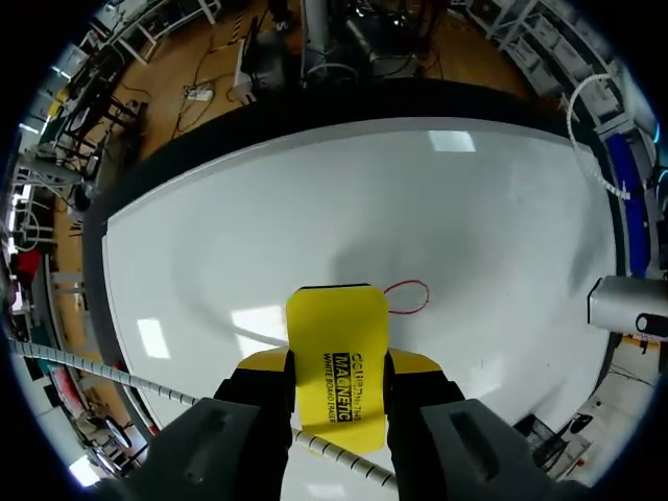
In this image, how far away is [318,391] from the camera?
0.089 metres

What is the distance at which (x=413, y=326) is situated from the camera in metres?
0.169

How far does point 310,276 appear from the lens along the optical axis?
0.561 ft

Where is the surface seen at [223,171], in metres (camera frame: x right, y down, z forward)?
(-0.107, -0.078, 0.174)

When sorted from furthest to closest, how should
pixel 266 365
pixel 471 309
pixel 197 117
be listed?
pixel 197 117, pixel 471 309, pixel 266 365

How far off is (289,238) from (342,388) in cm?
11.9

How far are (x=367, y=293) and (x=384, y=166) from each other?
0.119 m

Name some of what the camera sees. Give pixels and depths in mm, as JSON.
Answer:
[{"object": "eraser", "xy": [334, 318], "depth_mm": 96}]

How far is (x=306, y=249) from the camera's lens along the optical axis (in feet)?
0.562

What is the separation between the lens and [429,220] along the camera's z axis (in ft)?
0.555

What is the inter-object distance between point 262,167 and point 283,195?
3.5cm

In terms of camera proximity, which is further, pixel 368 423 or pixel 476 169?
pixel 476 169

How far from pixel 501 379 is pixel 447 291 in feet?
0.457

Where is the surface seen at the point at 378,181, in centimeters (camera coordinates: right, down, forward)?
(3.2, -6.1, 17.1)

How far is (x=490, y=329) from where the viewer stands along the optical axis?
167 mm

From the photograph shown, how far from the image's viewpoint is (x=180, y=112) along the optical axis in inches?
39.48

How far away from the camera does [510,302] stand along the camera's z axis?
0.167m

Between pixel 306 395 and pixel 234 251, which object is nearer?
pixel 306 395
